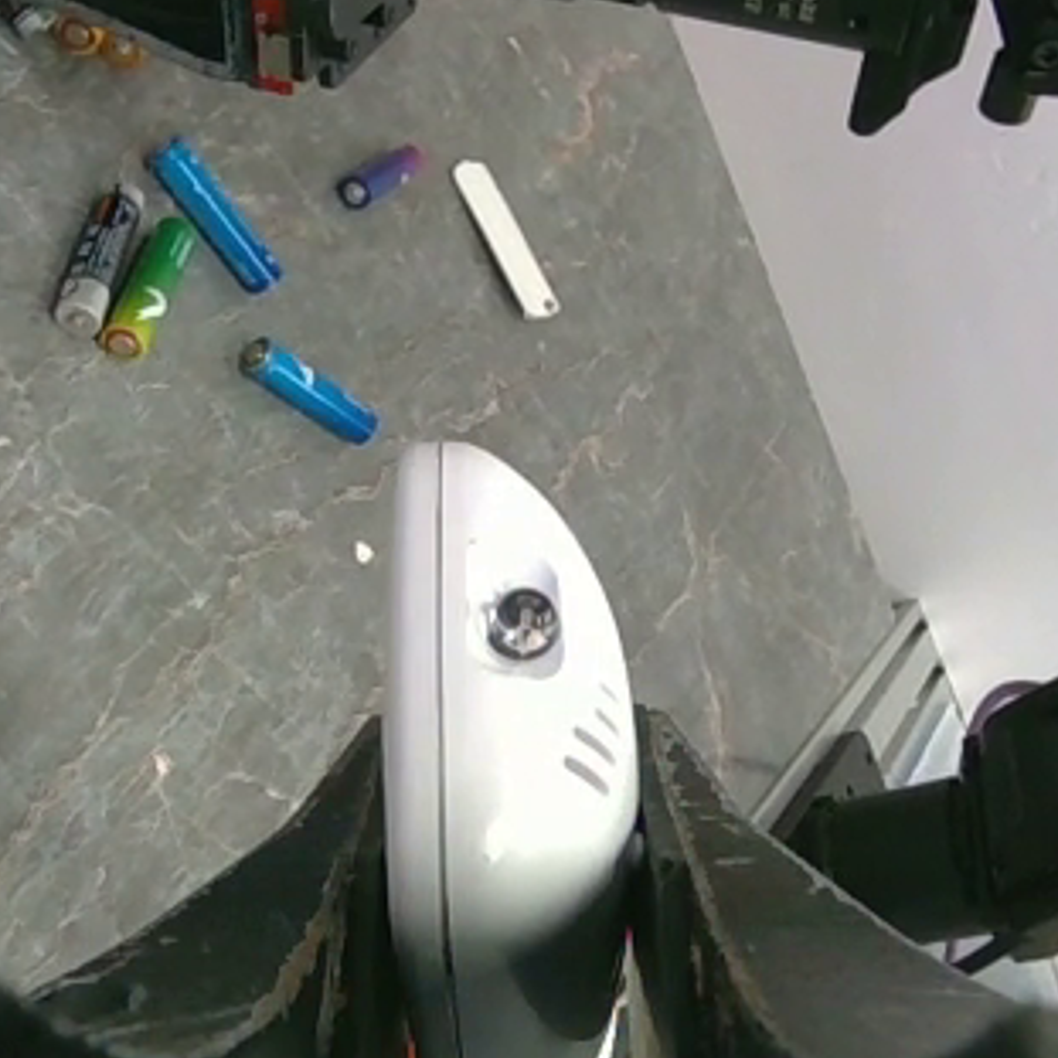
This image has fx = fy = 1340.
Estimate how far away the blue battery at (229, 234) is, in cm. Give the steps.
True span ≈ 4.2 cm
Edge pixels: (164, 150), (271, 287)
Apparent span = sqrt((271 - 164)^2 + (287 - 150)^2) = 174 px
Depth = focal length * true span / apparent span = 1340 * 4.2 / 174 = 32.3 cm
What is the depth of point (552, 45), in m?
0.586
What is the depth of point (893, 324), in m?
0.776
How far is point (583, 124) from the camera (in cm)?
59.0
